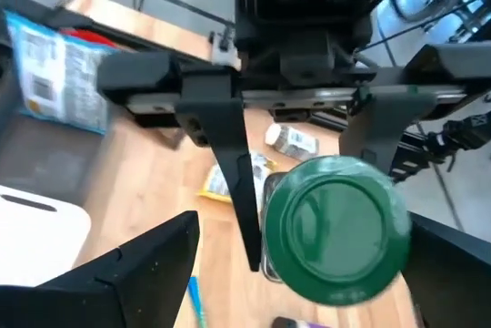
versus the packet located at (x=57, y=58), the green-lidded jar located at (x=336, y=220) in camera depth: closer
Vertical direction of the packet located at (x=57, y=58) from the green-lidded jar located at (x=336, y=220) in the frame: up
For the green-lidded jar located at (x=336, y=220) to get to the packet located at (x=57, y=58), it must be dragged across the image to the left.
